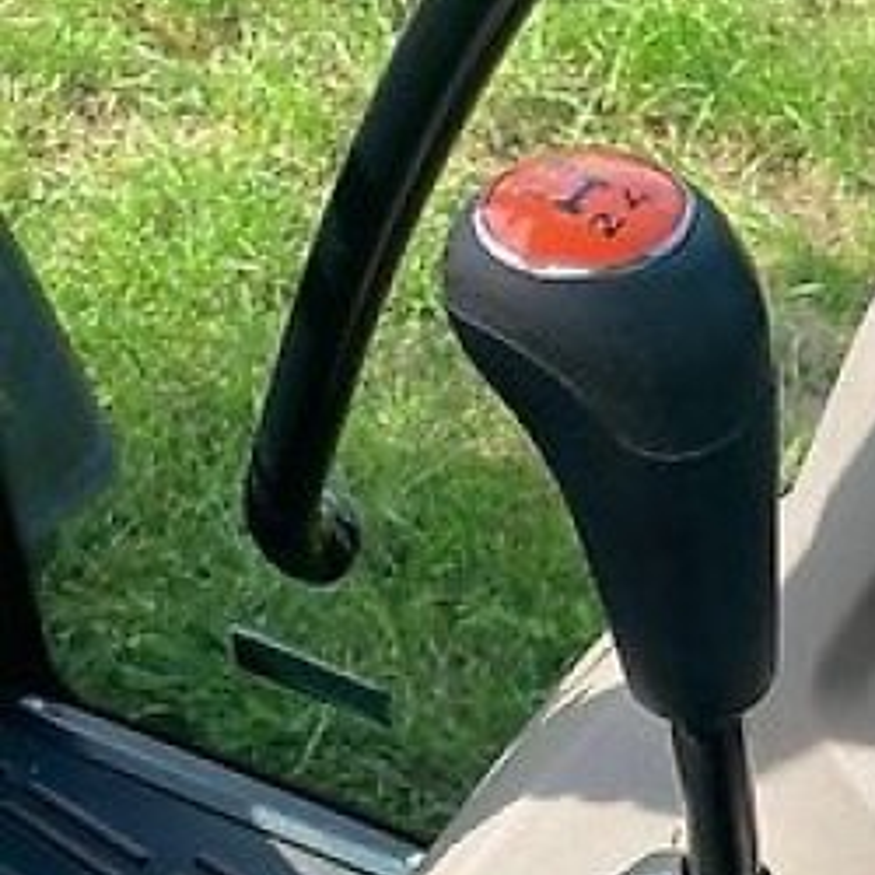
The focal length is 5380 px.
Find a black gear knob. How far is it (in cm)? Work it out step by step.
Location: (642, 411)
Endpoints: (558, 159), (740, 712)
Apparent size = sqrt((740 - 558)**2 + (712 - 159)**2) = 582 px
Physical size ~ 10.8 cm
Depth = focal length * physical size / apparent size = 5380 * 10.8 / 582 = 99.8 cm
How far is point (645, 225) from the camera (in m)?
0.993
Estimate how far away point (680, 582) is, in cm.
101.7
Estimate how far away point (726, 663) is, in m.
1.030
